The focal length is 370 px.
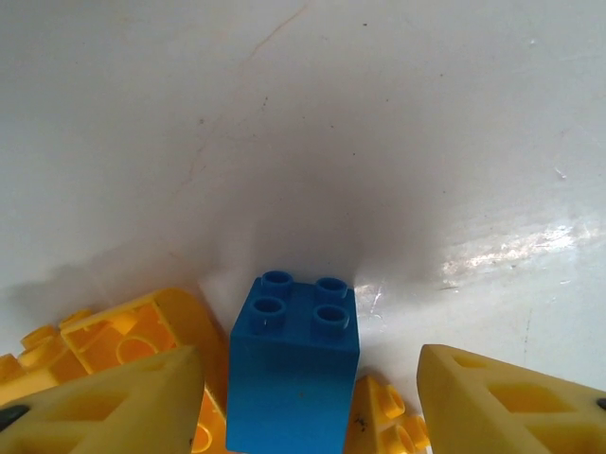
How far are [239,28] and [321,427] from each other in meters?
0.105

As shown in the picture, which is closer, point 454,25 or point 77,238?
point 454,25

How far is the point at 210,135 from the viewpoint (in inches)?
4.20

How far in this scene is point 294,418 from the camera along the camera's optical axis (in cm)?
9.2

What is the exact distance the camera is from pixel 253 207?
0.112m

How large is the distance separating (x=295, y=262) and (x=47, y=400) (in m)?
0.070

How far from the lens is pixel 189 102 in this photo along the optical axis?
4.10 inches

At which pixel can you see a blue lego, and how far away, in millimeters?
(294, 364), 87 millimeters

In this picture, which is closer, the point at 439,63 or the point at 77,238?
the point at 439,63

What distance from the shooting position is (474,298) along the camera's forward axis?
0.116m

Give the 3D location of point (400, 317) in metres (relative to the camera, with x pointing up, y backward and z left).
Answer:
(-0.029, -0.120, -0.031)

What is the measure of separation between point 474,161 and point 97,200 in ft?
0.372

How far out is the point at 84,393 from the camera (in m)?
0.070

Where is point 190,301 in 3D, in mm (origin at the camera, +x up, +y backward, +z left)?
(-23, -114, 35)

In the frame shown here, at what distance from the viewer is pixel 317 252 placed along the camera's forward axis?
0.115 m

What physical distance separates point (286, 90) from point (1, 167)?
92 mm

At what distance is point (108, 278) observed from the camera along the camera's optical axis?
124 millimetres
